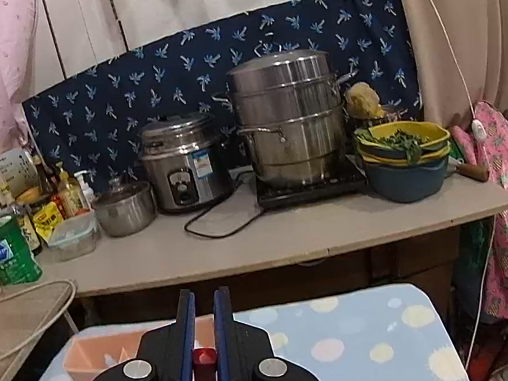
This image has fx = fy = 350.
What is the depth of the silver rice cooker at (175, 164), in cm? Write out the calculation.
Physical size ≈ 22.7 cm
Endpoints: (146, 171), (223, 154)
Size in the image = √((223 - 146)² + (171 - 154)²) = 79 px
Depth = focal length · physical size / size in the image = 350 · 22.7 / 79 = 100.6 cm
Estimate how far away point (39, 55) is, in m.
1.218
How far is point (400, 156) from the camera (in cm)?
64.7
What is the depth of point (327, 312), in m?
0.530
